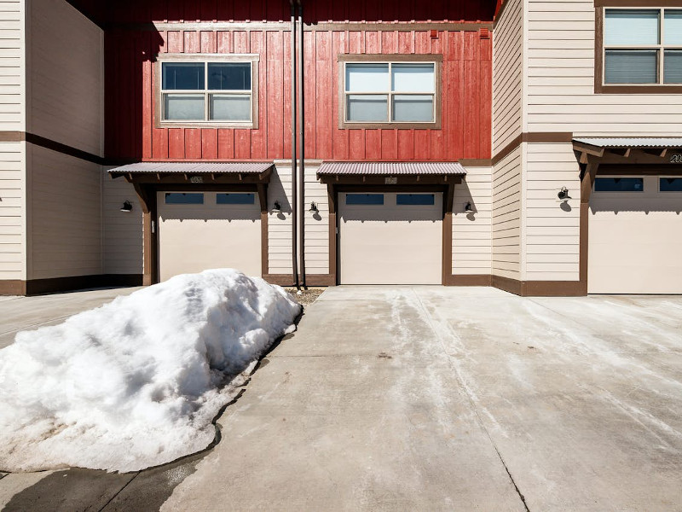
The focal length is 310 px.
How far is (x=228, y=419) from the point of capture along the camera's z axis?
2330 millimetres

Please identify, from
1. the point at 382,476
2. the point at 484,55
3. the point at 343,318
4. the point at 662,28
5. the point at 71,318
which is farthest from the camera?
the point at 484,55

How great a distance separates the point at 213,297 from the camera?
3.63 m

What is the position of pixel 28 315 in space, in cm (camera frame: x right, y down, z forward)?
(-526, 100, 528)

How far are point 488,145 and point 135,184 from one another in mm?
9460

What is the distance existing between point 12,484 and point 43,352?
1009 mm

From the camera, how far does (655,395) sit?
2639 mm

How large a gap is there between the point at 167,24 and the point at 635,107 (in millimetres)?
11627

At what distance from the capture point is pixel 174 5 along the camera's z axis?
8531 mm

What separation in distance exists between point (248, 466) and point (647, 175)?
9504 mm

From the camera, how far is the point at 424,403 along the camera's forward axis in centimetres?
253

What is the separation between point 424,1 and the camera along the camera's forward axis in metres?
8.43

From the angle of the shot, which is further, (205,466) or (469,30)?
(469,30)

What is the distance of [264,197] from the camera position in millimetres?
8477

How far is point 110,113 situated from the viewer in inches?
343

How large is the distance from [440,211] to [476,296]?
272cm

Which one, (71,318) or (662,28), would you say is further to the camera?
(662,28)

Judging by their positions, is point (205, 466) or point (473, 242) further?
point (473, 242)

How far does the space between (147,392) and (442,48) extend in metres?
9.92

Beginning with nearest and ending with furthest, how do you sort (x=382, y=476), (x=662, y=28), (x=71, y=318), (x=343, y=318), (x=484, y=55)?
(x=382, y=476) → (x=71, y=318) → (x=343, y=318) → (x=662, y=28) → (x=484, y=55)

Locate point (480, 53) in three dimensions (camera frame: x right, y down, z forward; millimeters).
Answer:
(3746, -5442, 8422)

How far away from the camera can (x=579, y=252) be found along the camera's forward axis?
6.82 m

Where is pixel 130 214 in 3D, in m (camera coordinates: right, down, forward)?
(-5.88, -1.16, 8.77)
